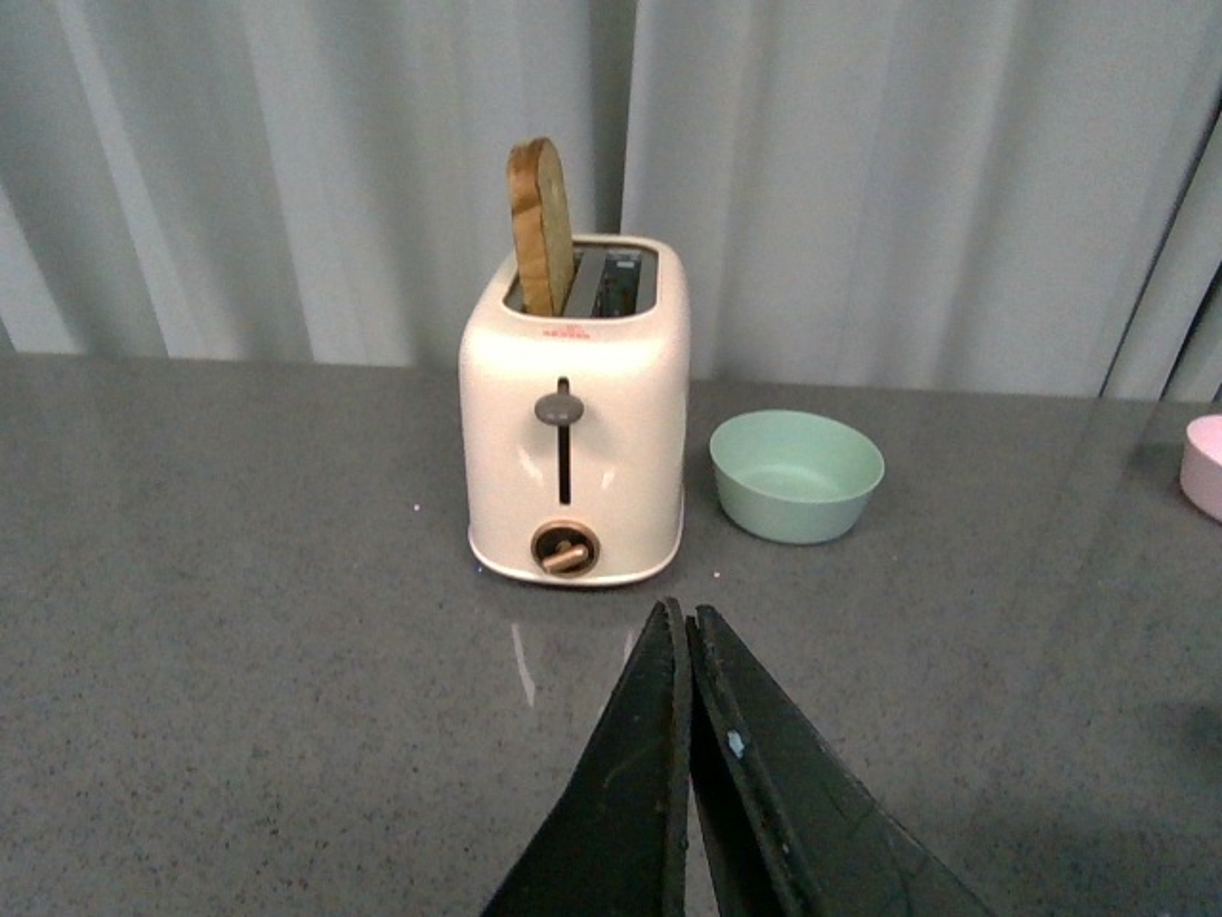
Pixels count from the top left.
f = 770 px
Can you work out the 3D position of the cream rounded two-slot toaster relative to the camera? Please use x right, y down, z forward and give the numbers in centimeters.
-1.7, -3.6, 37.5
